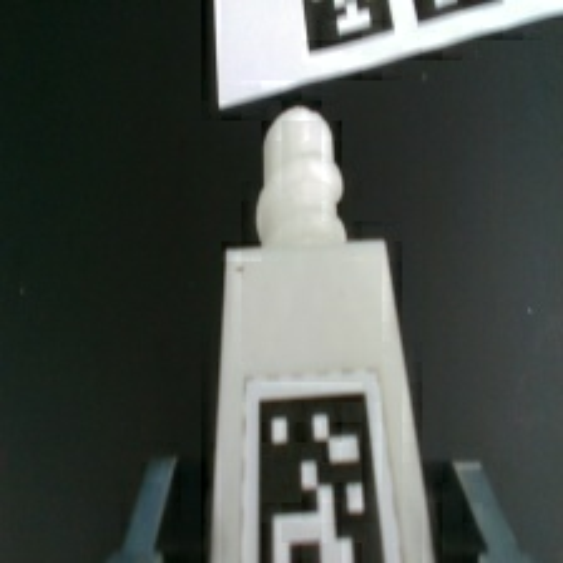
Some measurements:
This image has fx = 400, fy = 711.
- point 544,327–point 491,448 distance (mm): 41
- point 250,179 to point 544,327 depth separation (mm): 33
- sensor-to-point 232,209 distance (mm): 202
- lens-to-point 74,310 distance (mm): 195
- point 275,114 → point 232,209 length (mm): 40
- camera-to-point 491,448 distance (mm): 162
